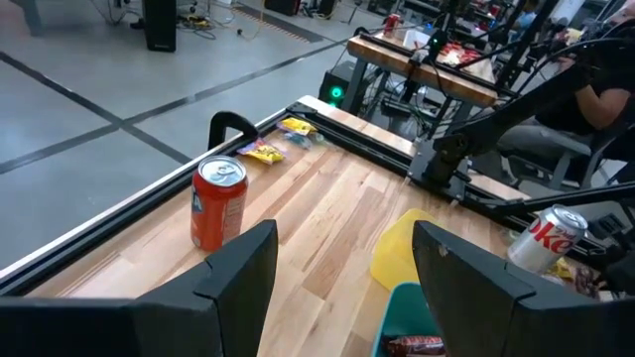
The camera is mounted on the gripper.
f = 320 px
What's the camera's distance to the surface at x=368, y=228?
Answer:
Approx. 55.5cm
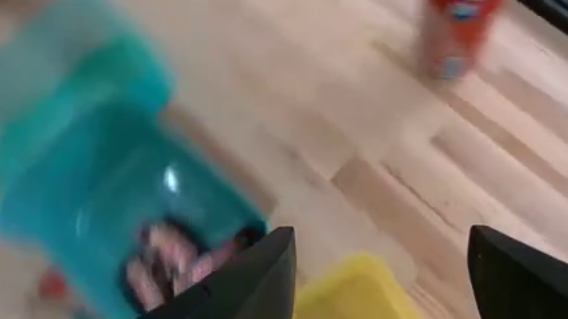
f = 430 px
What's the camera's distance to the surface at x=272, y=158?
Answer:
Approx. 42.5cm
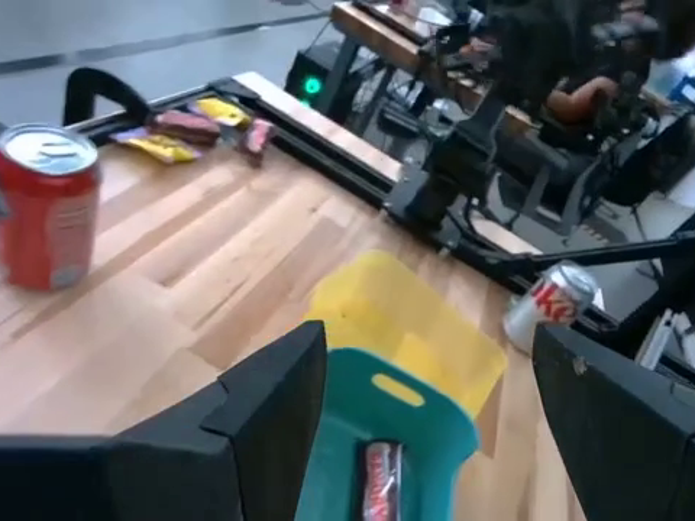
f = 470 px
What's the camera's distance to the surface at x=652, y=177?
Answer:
Approx. 190.6cm
